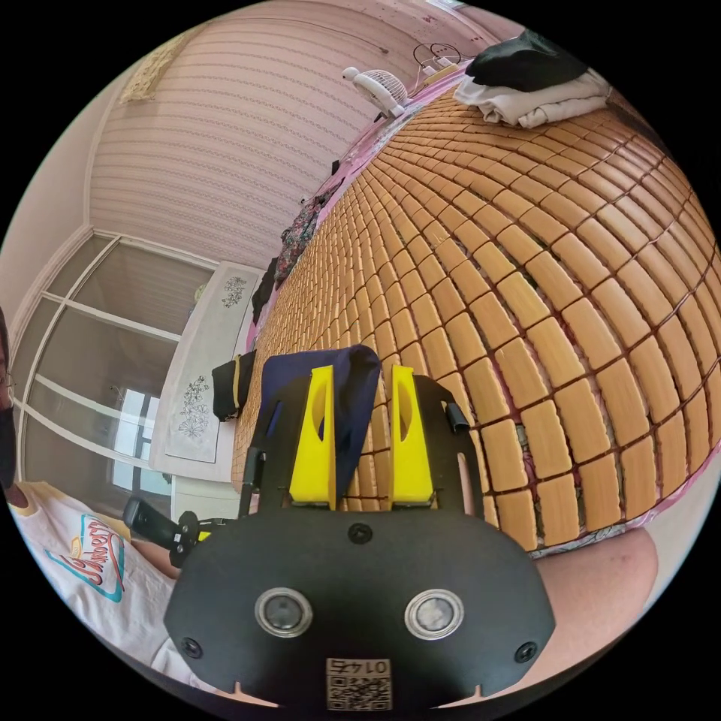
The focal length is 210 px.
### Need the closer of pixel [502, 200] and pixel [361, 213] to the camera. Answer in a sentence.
That would be pixel [502, 200].

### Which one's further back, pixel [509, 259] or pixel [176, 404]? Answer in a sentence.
The farther one is pixel [176, 404].

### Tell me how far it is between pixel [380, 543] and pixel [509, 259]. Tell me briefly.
Around 18.1 cm.

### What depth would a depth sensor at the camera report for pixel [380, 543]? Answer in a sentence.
Its depth is about 4.1 cm.

